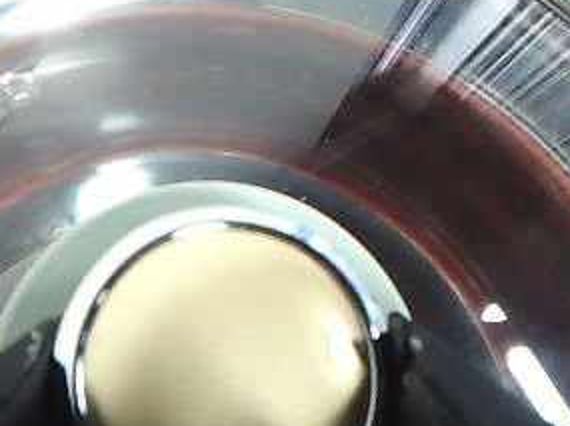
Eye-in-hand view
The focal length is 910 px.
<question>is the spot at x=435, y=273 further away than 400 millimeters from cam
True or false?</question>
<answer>false</answer>
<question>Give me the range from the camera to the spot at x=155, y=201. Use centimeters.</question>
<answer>15.2</answer>
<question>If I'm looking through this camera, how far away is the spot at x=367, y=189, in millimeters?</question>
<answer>230</answer>
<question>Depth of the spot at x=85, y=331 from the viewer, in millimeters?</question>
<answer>117</answer>
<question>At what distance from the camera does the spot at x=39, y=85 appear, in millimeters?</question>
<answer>215</answer>
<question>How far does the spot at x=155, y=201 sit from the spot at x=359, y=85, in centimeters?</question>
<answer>8.6</answer>
